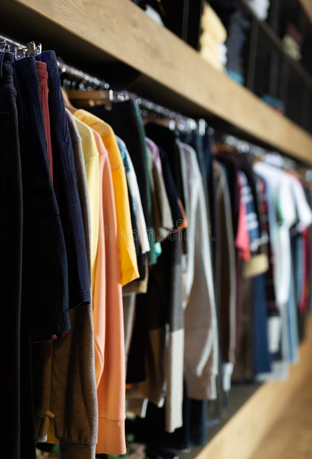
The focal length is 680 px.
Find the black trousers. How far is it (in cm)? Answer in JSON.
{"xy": [40, 217], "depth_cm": 133.9}
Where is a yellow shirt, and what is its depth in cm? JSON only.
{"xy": [120, 197], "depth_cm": 157.5}
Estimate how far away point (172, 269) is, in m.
1.77
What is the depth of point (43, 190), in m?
1.34
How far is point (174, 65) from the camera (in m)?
1.97
